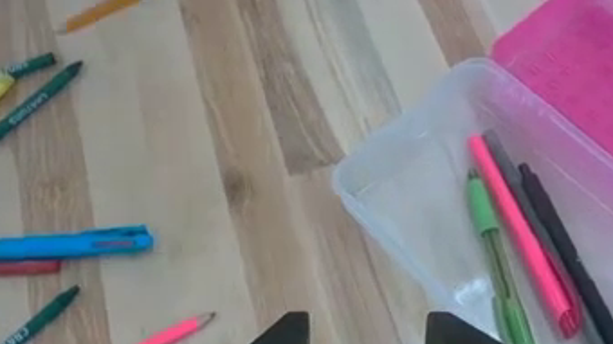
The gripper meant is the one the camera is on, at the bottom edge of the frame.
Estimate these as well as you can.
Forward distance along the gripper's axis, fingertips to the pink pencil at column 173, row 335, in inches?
8.1 in more.
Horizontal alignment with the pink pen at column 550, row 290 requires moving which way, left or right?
Right!
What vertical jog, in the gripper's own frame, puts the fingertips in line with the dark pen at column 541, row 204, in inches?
For the arm to point straight at the dark pen at column 541, row 204, its up/down shift in the end effector's frame is 2.0 in down.
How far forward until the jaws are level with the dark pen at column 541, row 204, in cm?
Estimated 24.4 cm.
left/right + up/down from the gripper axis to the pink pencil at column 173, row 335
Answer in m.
You'd move 0.092 m to the left and 0.121 m down.
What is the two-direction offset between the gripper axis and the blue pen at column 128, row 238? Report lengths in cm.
To center the blue pen at column 128, row 238 on the tool axis, the gripper moves 12.5 cm to the left and 7.4 cm down.
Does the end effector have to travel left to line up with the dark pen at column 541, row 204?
No
